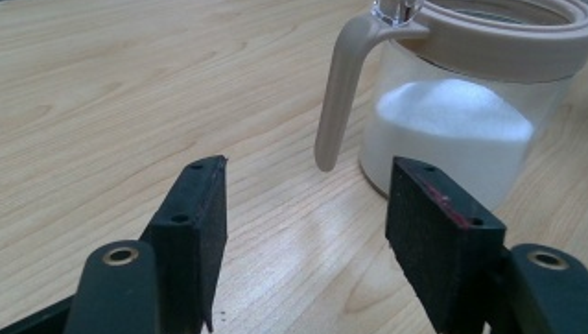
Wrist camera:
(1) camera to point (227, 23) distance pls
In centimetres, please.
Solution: approximately 38.2 cm
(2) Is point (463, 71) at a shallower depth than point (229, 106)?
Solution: yes
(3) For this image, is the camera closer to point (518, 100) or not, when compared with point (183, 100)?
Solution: yes
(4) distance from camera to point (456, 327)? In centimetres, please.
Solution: approximately 7.8 cm
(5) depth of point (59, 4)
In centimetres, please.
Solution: approximately 39.2 cm
